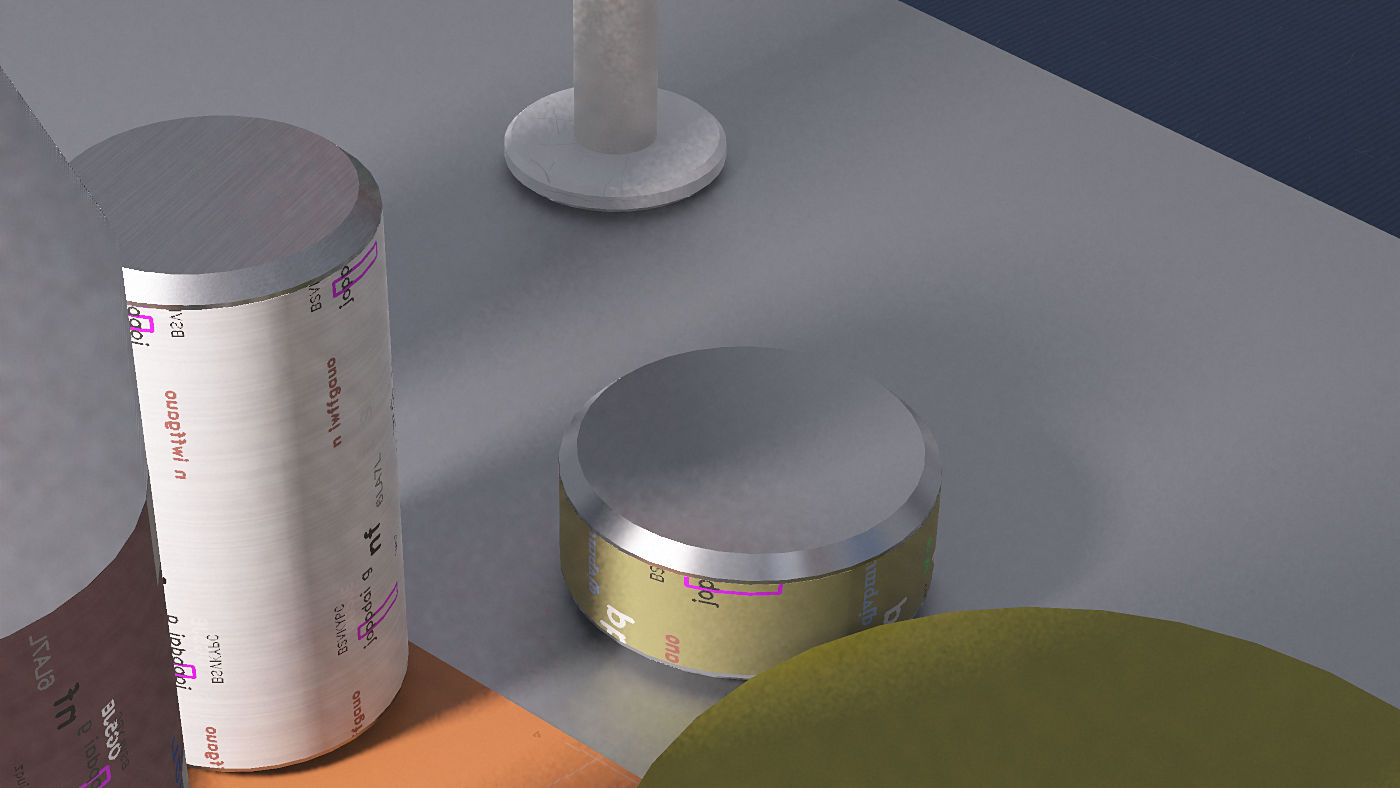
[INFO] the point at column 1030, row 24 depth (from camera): 280.2 cm
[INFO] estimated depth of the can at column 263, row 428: 48.4 cm
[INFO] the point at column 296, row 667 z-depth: 51.9 cm
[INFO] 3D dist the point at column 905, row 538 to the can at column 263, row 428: 14.6 cm
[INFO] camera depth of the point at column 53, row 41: 79.5 cm
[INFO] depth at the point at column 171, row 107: 76.3 cm
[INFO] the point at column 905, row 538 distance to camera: 55.5 cm
